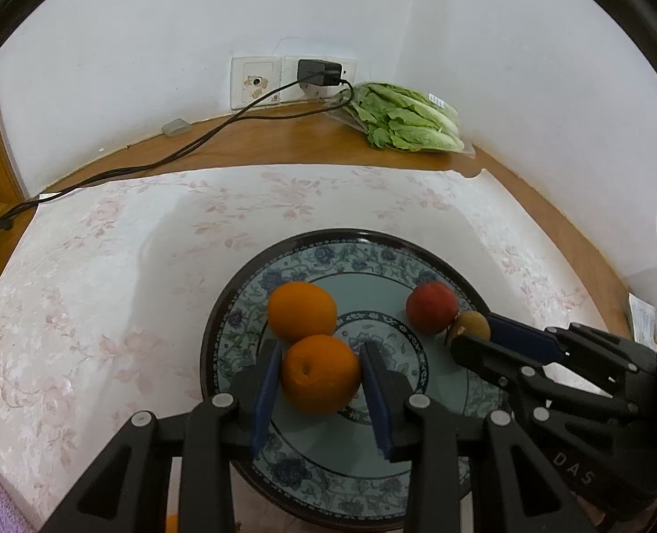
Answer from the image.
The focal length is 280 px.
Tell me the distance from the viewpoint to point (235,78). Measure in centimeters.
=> 32.3 cm
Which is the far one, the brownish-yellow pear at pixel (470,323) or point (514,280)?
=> point (514,280)
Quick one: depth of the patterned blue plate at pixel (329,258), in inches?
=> 7.0 in
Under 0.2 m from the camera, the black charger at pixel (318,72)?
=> no
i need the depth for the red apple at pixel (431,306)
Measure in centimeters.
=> 14.4 cm
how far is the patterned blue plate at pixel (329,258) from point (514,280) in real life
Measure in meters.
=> 0.180 m
